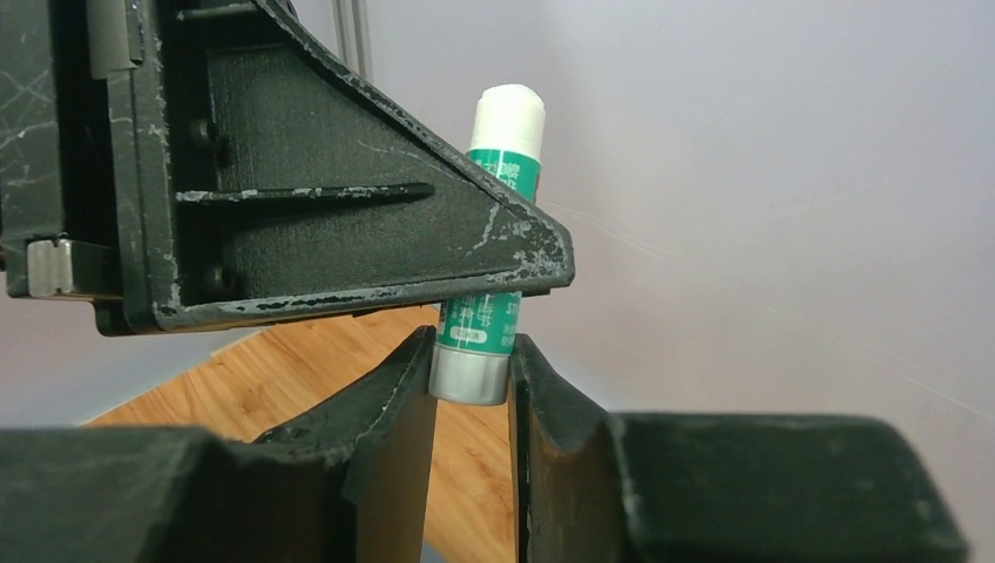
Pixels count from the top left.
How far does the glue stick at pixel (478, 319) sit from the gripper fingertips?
approx 3.6 centimeters
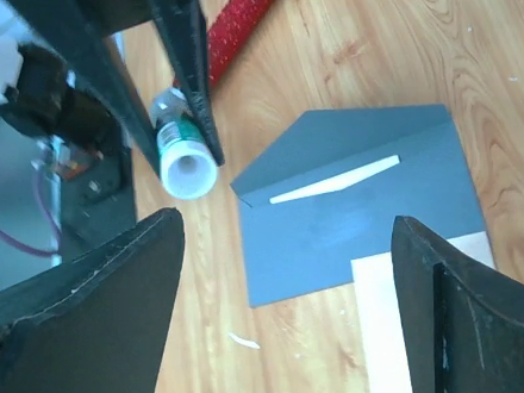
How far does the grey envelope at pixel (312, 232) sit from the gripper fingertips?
approx 31.7 centimeters
